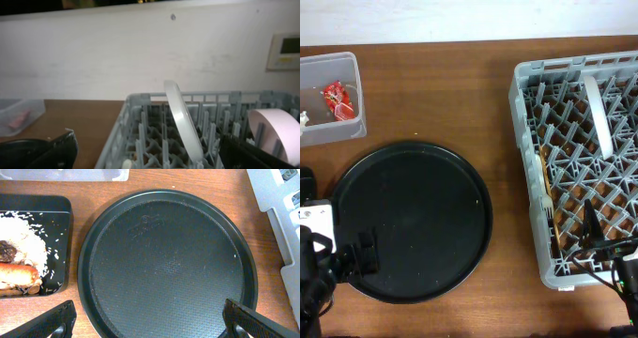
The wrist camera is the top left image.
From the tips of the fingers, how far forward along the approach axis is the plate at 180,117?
5in.
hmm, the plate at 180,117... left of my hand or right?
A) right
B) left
A) right
